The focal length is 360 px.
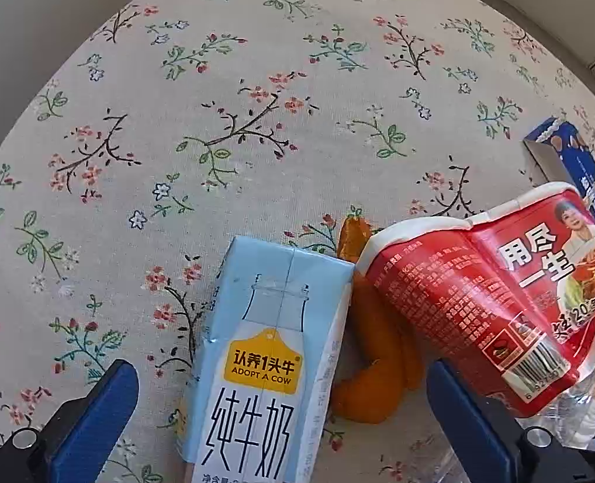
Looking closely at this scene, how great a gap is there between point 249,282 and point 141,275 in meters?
0.062

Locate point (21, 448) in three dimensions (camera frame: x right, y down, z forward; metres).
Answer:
(-0.063, 0.046, 0.053)

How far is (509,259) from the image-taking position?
147 mm

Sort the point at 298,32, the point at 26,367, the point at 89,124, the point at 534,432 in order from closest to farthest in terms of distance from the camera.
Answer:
1. the point at 534,432
2. the point at 26,367
3. the point at 89,124
4. the point at 298,32

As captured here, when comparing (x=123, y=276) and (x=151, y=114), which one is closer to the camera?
(x=123, y=276)

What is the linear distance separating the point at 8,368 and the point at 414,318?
0.196 meters

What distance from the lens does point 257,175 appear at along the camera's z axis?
0.184 meters

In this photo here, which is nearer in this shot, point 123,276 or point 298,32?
point 123,276

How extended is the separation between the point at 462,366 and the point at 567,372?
4.1cm

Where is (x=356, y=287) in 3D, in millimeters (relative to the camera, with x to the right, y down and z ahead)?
(25, 19, 152)

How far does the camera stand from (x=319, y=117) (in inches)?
7.69

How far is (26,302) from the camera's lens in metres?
0.143

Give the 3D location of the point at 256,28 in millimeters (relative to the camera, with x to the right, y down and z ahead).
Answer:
(-26, -142, 209)

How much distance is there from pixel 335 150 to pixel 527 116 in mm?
164

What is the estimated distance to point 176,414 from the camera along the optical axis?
14.6 cm

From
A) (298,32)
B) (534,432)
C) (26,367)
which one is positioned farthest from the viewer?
(298,32)

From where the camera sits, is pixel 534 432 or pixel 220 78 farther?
pixel 220 78

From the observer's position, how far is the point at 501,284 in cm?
12.1

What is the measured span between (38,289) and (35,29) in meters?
0.305

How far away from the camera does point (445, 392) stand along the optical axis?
0.305 feet

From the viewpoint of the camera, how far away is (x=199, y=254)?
0.553 feet

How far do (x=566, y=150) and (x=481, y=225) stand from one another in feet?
0.419

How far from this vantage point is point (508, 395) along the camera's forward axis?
100 millimetres
